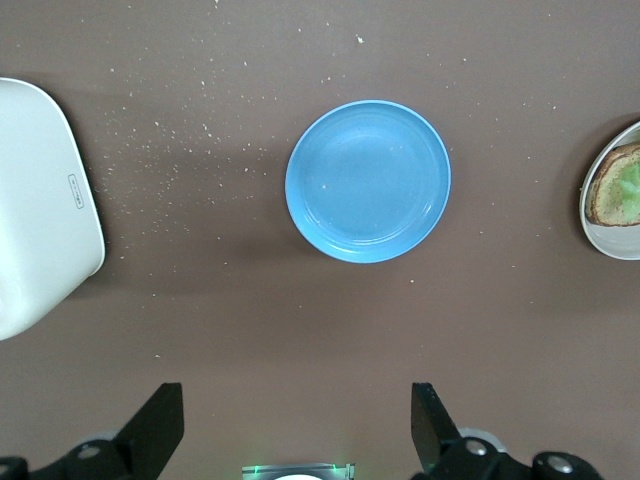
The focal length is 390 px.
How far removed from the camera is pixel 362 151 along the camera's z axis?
1.522 feet

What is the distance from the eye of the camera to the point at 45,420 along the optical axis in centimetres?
58.9

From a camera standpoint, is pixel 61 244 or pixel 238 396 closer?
pixel 61 244

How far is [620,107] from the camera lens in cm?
47.6

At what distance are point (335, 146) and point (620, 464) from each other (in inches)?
31.89

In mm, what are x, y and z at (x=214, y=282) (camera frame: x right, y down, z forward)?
(-147, 52, 522)

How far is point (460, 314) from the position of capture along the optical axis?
1.884ft

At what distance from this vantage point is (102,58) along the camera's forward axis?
0.411 m

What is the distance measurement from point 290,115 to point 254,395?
1.378 feet

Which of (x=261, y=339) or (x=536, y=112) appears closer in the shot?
(x=536, y=112)

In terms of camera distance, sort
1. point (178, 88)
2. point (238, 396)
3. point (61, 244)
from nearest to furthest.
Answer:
point (61, 244) → point (178, 88) → point (238, 396)

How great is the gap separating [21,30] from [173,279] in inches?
12.29

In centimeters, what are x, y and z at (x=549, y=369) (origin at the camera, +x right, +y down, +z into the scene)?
(37.0, 20.5, 62.8)

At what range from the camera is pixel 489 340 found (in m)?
0.597

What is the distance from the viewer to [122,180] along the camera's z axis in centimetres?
46.1

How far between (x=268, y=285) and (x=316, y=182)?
0.520ft

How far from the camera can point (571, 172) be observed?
50.4 centimetres

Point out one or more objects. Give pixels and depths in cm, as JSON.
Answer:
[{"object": "blue plate", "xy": [369, 180], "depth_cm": 47.9}, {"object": "toaster", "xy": [36, 211], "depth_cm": 35.4}]
